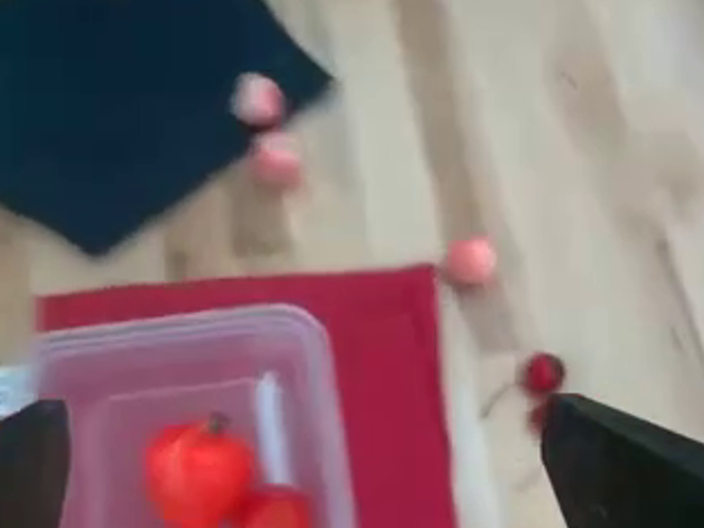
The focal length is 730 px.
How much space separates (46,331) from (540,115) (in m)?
0.340

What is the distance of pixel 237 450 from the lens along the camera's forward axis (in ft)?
1.181

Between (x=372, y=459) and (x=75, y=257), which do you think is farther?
(x=75, y=257)

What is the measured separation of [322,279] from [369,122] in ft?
0.372

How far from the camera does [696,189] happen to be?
481mm

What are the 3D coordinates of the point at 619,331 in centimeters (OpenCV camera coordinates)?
(15.1, 4.0, 44.7)

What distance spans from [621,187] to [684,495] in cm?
42.1

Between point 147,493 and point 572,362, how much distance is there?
9.83 inches

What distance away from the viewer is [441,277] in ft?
1.475

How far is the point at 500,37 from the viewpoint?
1.681ft

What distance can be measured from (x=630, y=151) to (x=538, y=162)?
5.7 centimetres

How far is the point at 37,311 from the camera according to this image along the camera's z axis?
427 mm

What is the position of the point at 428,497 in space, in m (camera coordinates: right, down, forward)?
(0.040, 0.127, 0.399)

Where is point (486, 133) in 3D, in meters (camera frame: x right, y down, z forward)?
(0.083, -0.082, 0.487)

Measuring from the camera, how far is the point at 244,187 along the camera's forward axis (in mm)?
466

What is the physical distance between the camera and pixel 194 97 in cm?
47.7

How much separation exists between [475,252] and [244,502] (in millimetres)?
192

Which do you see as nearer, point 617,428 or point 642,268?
point 617,428

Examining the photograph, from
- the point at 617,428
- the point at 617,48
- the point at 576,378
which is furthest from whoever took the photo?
the point at 617,48

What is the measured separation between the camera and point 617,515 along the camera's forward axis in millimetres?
93

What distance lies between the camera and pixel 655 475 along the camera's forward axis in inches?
3.41

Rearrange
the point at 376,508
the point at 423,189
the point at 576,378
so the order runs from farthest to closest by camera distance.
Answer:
the point at 423,189 → the point at 576,378 → the point at 376,508

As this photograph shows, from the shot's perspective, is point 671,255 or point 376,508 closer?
point 376,508
